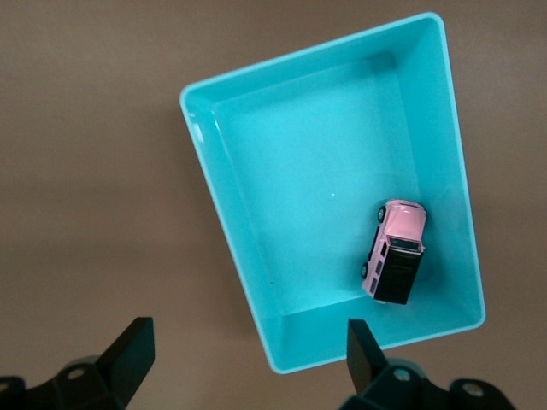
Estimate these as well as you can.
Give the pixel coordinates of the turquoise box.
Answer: (x=232, y=221)
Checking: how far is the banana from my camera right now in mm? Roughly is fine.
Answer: not in this picture
